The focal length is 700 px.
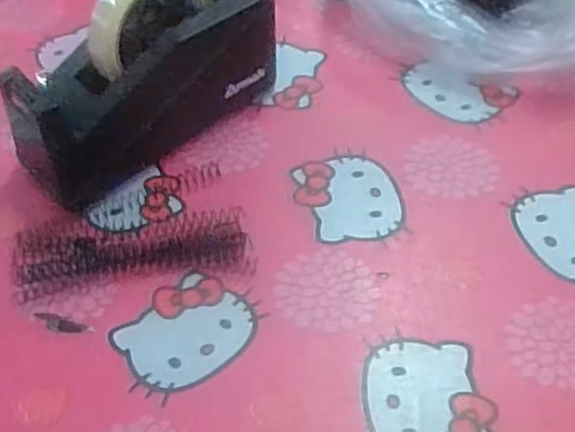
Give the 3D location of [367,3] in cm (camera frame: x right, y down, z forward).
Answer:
(6.9, -18.4, 61.4)

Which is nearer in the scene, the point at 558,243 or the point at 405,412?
the point at 405,412

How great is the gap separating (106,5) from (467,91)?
0.973 ft

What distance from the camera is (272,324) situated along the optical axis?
1.494 feet

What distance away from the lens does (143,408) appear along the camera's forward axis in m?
0.419

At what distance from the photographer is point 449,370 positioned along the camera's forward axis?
0.432 meters

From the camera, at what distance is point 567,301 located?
0.464 meters

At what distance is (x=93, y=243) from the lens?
492 mm

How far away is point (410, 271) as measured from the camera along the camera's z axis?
0.478 metres

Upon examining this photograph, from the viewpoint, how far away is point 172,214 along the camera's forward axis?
509 millimetres

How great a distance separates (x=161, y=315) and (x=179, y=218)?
0.259ft

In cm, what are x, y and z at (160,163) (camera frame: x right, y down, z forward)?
(-9.8, -4.1, 53.6)

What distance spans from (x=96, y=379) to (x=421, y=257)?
0.752ft

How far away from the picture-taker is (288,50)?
623mm

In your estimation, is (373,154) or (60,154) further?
(373,154)

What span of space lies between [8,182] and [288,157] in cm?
21.6

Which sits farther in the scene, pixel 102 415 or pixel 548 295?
pixel 548 295

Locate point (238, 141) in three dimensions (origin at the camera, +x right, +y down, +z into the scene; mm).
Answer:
(-39, -59, 557)

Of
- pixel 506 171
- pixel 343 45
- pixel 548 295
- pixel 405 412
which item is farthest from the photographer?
pixel 343 45

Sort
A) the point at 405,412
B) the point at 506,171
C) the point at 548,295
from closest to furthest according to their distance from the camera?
the point at 405,412, the point at 548,295, the point at 506,171

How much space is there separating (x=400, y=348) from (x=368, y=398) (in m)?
0.040

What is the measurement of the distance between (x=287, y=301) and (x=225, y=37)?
0.678ft

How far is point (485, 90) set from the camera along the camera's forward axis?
589mm
